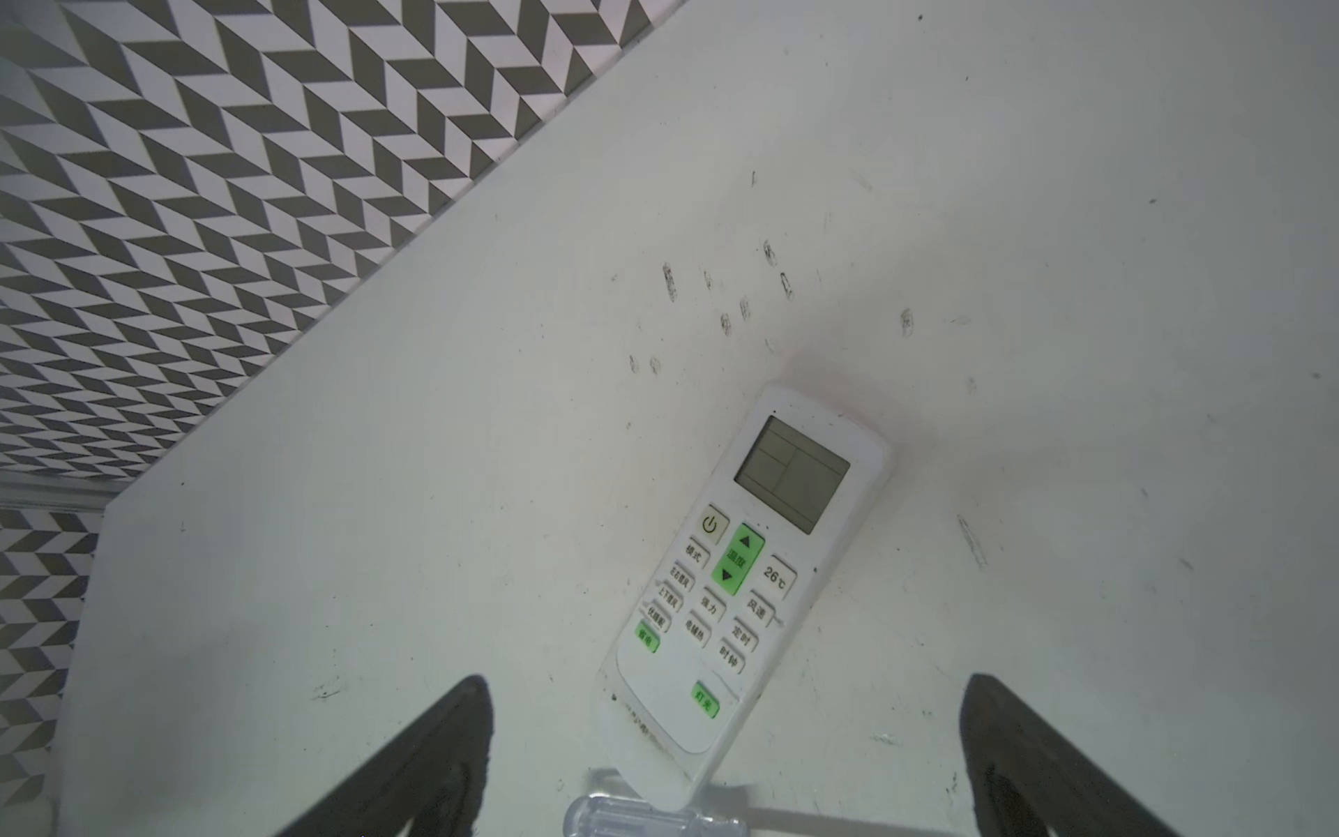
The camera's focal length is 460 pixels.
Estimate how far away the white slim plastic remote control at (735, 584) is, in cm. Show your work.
Actual size ≈ 14.9 cm
Edge pixels: (623, 775), (837, 412)
Apparent size = √((837 − 623)² + (775 − 412)²) = 421 px
Distance = focal length × actual size ÷ apparent size = 460 × 14.9 ÷ 421 = 16.3 cm
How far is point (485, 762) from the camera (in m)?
0.09
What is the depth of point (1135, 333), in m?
0.13
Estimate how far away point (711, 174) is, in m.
0.23
